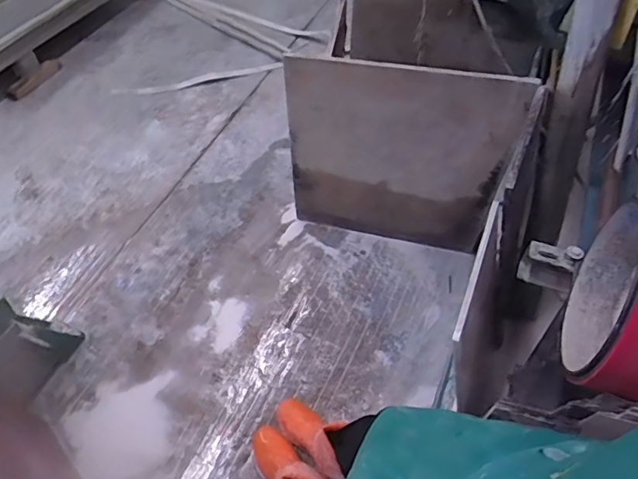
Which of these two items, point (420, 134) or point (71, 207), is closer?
point (420, 134)

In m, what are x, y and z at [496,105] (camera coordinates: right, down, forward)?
(0.380, -0.288, 1.051)

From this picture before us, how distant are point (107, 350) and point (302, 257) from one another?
0.61 m

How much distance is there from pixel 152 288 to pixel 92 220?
0.30 m

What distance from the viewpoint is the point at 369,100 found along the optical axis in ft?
3.57

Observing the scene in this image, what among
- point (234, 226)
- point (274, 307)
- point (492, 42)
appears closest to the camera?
point (492, 42)

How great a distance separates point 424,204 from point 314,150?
341 millimetres

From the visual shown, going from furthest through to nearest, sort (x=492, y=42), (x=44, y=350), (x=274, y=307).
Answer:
1. (x=274, y=307)
2. (x=492, y=42)
3. (x=44, y=350)

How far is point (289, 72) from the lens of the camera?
3.673 feet

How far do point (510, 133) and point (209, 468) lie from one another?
40.61 inches

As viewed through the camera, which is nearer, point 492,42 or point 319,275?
point 492,42

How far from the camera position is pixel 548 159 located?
3.549 ft

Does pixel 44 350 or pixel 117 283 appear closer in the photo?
pixel 44 350

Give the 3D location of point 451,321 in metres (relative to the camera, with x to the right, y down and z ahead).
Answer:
(0.375, 0.232, 1.381)

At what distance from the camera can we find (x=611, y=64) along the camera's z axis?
1.03m

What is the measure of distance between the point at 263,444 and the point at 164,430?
0.838 ft

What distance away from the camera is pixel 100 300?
4.552 ft

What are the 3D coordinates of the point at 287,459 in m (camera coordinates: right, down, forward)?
(-0.071, 0.500, 1.101)

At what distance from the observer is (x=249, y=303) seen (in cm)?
139.4

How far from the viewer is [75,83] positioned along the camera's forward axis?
2.07m

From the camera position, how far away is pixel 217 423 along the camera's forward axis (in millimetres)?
1201

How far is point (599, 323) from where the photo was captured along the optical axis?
0.82m

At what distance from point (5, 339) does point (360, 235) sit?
3.191 ft
